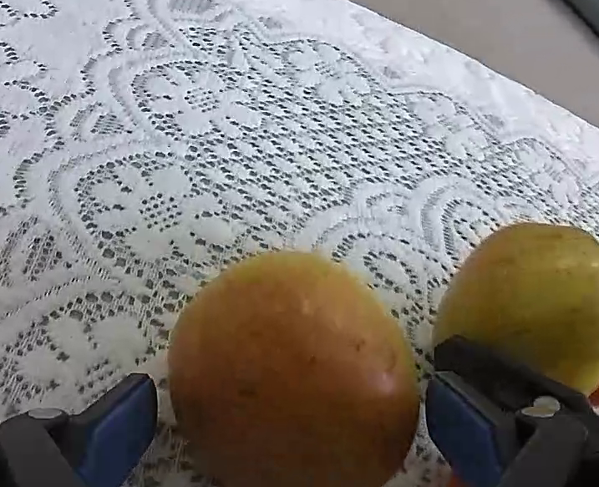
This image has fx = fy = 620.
**Find the real distance, not the image one, between the spot at pixel <4, 308> and the spot at pixel <106, 469>. Report lengths in metres.**
About 0.078 meters

**Find the real distance, not the image one, between the spot at pixel <158, 459> and the spot at pixel <247, 246>. Report lengths in metres.**
About 0.088 meters

**Find the real distance, not the image one, between the orange-blushed pear at <291, 393> and the spot at pixel <279, 64>. Report lengths in metres.**
About 0.226 meters

**Find the real distance, not the image one, between the spot at pixel <420, 86> and the spot at pixel <234, 21>. Report lengths in metres.**
About 0.119 meters

**What depth does the camera see the orange-blushed pear at <291, 393> at in metres?**
About 0.125 meters

**Let me know the depth of the spot at pixel <420, 86>. Report lengths in metres.**
About 0.365 meters

**Range to the spot at pixel <279, 64> in metres?**
About 0.314 meters

